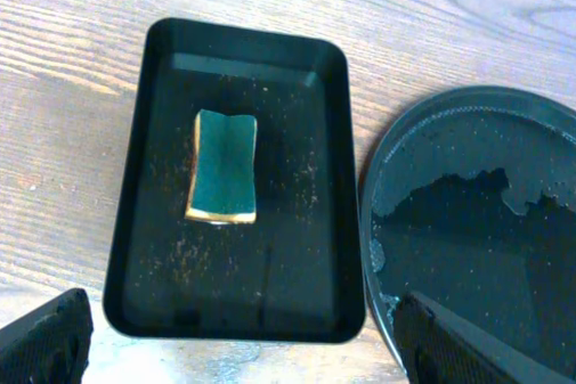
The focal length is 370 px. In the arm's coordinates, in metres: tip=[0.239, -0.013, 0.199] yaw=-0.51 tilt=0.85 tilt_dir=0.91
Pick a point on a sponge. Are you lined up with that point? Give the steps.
Sponge: at (221, 199)
Spot straight below the gripper: (194, 322)
Error right in the picture ≈ 0.015 m
Error up in the picture ≈ 0.090 m
Picture right, in the arm's axes = (cos(yaw), sin(yaw)) = (cos(-0.51), sin(-0.51)) = (0.873, -0.488)
Picture up, in the arm's axes = (-sin(yaw), cos(yaw)) = (0.488, 0.873)
Move = error right × picture right + error up × picture up = 0.015 × (0.873, -0.488) + 0.090 × (0.488, 0.873) = (0.057, 0.071) m
Goal = tip + move = (0.239, -0.013) + (0.057, 0.071) = (0.296, 0.058) m
Distance to move = √(0.057² + 0.071²) = 0.091 m
Lined up (within 0.02 m)? 0.091 ≥ 0.02, so no
